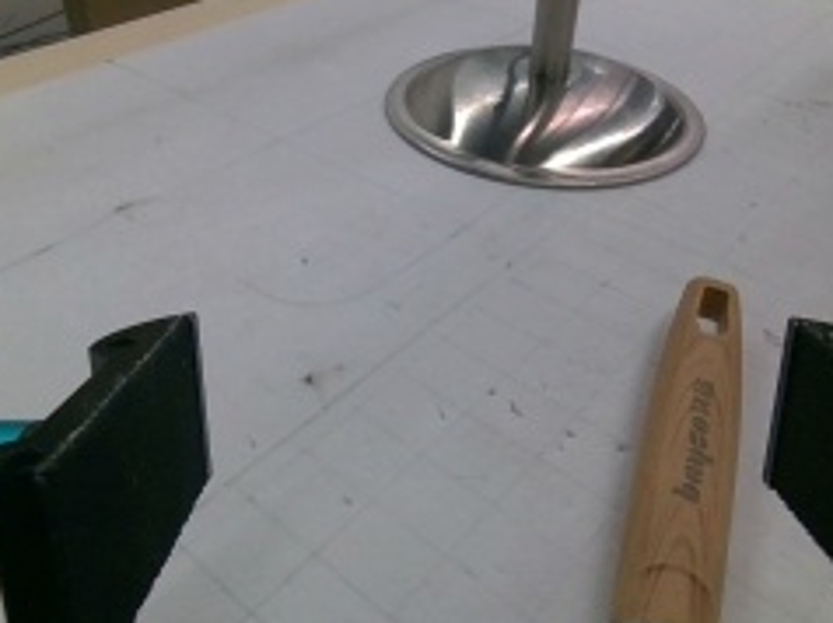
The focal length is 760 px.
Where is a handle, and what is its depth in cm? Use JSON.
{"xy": [673, 558], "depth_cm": 16.1}
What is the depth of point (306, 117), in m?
0.353
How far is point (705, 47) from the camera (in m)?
0.435
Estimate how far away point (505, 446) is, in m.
0.207
